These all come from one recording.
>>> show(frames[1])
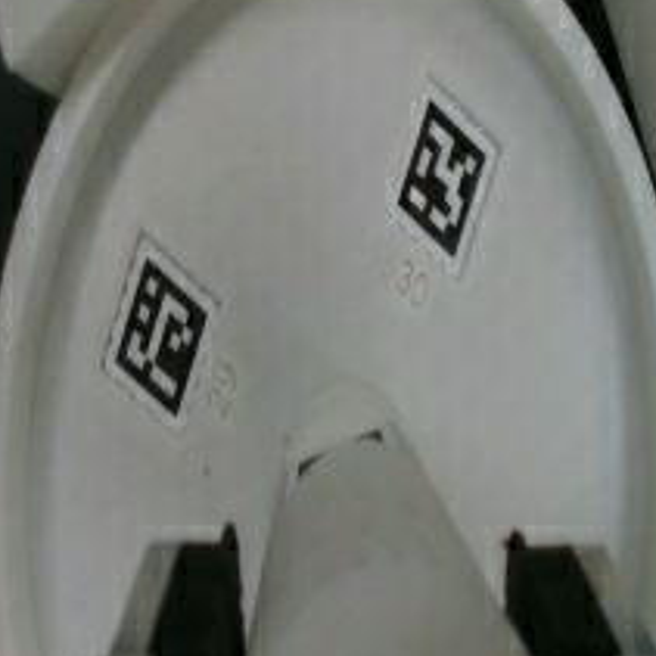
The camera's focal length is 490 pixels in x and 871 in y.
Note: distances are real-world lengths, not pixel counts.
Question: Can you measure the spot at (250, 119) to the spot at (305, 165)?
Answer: Approximately 1.9 cm.

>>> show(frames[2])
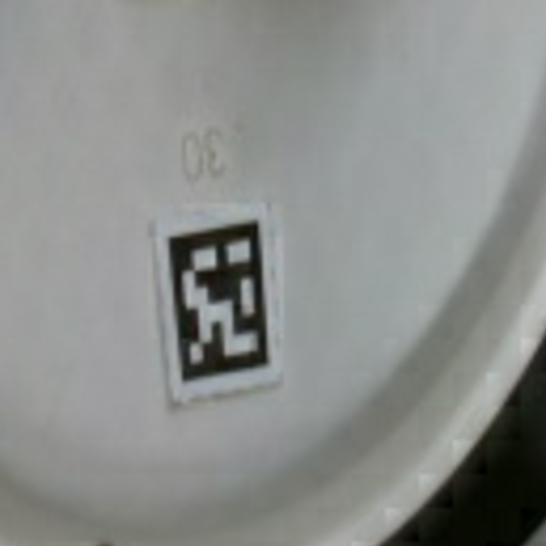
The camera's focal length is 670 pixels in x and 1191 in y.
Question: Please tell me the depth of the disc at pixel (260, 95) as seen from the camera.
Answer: Approximately 14.4 cm.

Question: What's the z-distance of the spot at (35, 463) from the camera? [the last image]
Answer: Approximately 16.0 cm.

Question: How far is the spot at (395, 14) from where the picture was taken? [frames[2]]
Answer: Approximately 14.1 cm.

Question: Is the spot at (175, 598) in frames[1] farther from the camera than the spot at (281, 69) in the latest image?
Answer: No.

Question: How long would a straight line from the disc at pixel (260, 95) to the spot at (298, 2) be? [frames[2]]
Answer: Approximately 1.4 cm.

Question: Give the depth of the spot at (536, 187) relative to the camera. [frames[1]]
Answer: Approximately 15.6 cm.

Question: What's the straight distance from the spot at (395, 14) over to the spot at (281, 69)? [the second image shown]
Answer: Approximately 2.5 cm.

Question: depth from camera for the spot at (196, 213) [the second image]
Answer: Approximately 14.9 cm.

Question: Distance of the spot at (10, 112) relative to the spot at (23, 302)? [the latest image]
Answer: Approximately 2.3 cm.

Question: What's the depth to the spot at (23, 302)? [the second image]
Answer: Approximately 15.2 cm.

